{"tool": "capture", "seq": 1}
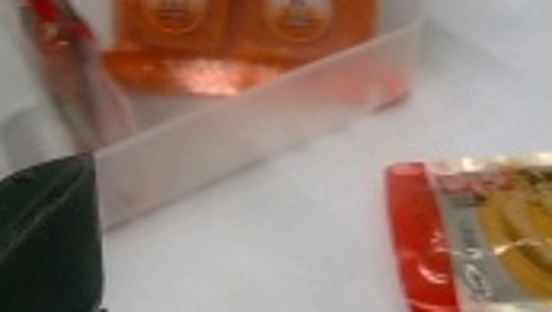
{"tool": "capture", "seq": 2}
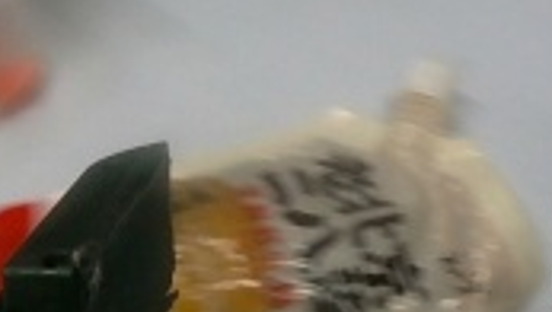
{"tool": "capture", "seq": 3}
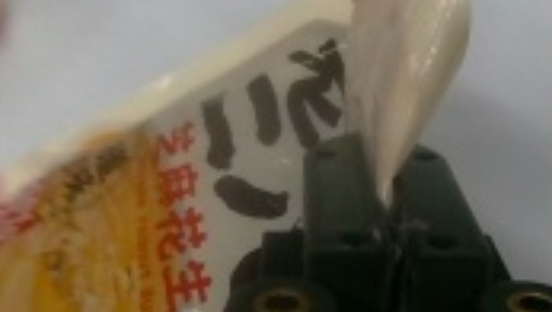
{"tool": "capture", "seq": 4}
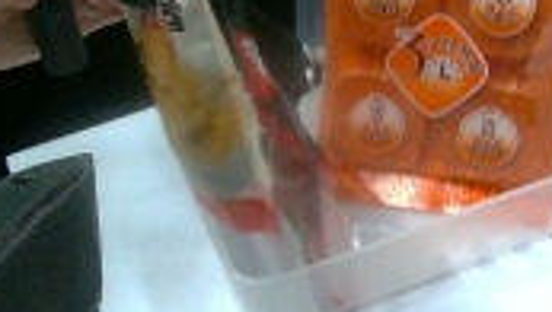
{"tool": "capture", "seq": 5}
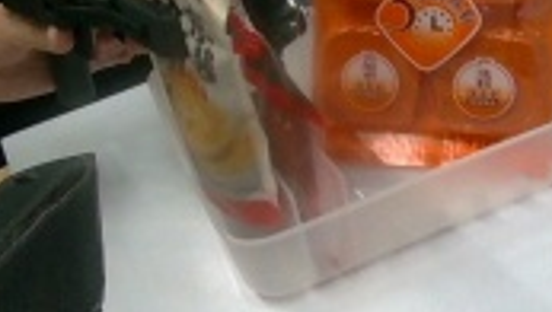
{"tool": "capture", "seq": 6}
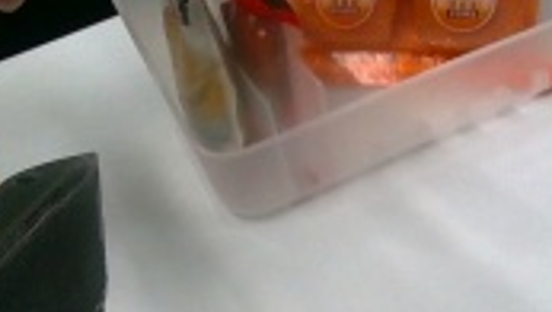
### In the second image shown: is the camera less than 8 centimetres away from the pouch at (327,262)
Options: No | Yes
No

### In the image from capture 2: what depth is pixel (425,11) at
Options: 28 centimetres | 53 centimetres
28 centimetres

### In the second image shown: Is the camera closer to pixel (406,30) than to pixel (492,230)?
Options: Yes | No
No

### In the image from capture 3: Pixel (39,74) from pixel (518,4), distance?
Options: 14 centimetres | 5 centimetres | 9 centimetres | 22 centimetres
14 centimetres

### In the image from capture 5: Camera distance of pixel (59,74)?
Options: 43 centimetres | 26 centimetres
43 centimetres

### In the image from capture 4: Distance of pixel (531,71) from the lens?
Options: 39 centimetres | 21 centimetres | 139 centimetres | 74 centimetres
39 centimetres

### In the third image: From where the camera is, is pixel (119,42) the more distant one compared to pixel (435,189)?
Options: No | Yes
Yes

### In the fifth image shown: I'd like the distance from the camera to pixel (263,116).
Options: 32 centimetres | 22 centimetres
32 centimetres

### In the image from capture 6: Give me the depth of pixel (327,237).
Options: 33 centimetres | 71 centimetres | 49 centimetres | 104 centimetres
33 centimetres

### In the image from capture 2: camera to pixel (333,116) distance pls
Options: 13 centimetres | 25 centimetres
25 centimetres

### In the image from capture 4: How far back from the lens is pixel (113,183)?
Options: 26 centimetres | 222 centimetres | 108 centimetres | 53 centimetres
53 centimetres

